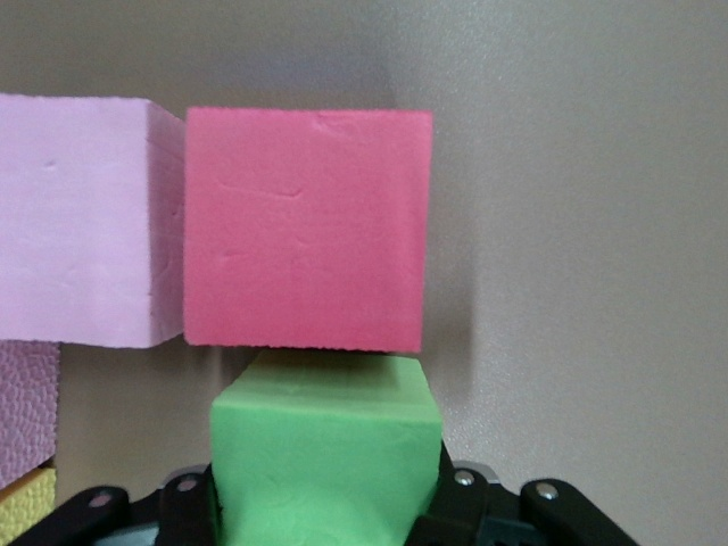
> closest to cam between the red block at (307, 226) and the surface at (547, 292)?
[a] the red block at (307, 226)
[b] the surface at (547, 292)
[a] the red block at (307, 226)
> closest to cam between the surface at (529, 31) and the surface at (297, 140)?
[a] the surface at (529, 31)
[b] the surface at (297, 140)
[b] the surface at (297, 140)
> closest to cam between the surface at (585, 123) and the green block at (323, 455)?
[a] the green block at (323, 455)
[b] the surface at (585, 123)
[a] the green block at (323, 455)
